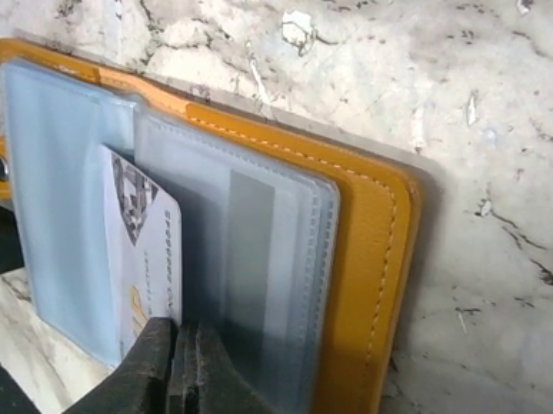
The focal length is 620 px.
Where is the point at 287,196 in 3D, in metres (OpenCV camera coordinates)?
(0.002, -0.002, 0.124)

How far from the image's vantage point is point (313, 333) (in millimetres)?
128

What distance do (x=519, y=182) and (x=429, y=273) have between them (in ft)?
0.08

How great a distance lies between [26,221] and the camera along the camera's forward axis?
7.59 inches

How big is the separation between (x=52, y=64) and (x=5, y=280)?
0.449ft

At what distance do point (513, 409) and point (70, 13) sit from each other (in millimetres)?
151

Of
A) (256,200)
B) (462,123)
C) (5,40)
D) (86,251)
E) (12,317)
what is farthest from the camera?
(12,317)

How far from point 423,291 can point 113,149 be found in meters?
0.09

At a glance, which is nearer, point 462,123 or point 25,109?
point 462,123

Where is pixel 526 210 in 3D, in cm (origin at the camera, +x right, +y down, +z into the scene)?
(3.8, 0.1, 10.1)

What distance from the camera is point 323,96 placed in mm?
122

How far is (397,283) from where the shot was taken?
0.12 meters

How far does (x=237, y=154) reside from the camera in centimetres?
13.2

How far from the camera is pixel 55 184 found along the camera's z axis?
0.18m

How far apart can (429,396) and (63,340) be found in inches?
6.75

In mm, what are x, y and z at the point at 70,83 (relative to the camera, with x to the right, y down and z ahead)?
(-57, -34, 168)

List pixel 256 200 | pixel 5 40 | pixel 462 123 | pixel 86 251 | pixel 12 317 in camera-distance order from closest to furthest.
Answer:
pixel 462 123
pixel 256 200
pixel 86 251
pixel 5 40
pixel 12 317

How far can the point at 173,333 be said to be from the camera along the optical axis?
129 millimetres

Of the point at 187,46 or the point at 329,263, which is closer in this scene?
the point at 329,263

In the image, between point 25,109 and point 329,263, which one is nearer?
point 329,263

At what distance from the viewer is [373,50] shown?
11.2cm

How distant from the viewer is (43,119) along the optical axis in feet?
0.58

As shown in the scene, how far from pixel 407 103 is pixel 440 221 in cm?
2.1
